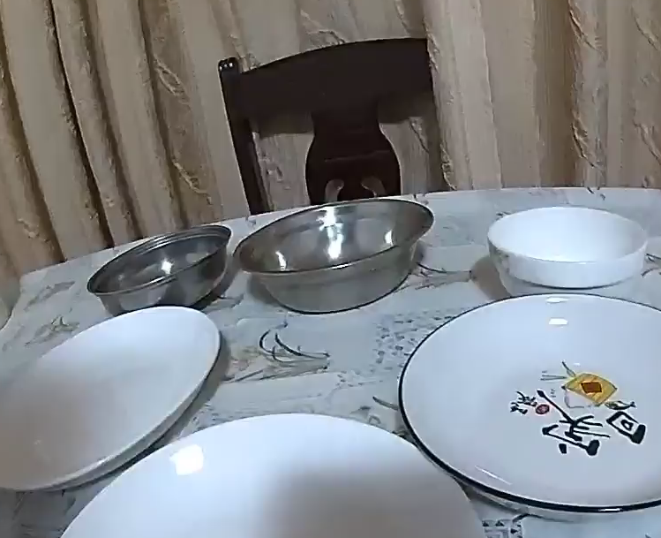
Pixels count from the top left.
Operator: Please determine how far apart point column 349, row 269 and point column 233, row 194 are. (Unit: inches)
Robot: 25 in
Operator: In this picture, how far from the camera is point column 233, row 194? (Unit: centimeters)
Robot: 98 cm
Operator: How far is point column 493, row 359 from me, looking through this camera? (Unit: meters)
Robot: 0.30 m
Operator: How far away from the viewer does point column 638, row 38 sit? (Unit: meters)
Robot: 0.74 m
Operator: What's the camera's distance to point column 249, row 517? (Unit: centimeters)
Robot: 24 cm
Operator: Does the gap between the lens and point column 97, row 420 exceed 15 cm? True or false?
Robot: true
